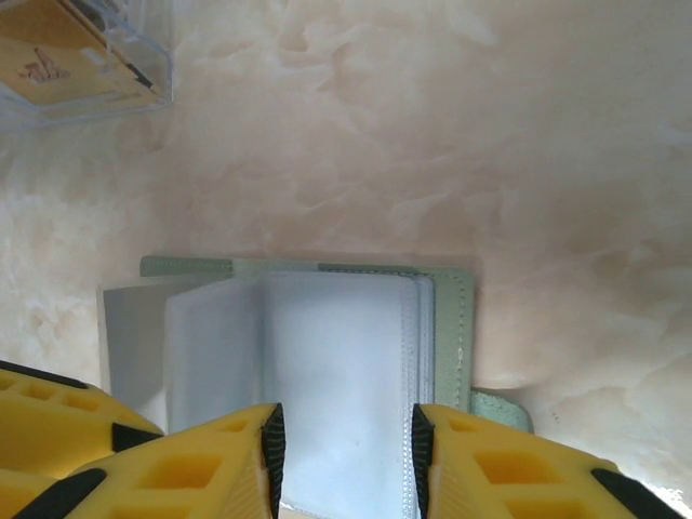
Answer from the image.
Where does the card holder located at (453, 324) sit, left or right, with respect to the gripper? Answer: right
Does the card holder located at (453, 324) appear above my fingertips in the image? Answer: yes
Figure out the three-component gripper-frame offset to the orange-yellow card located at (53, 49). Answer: 4.9 inches to the left; 3.0 inches up; 5.3 inches forward
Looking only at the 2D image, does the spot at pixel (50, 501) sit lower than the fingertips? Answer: yes
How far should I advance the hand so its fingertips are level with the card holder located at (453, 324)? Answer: ~1.9 inches
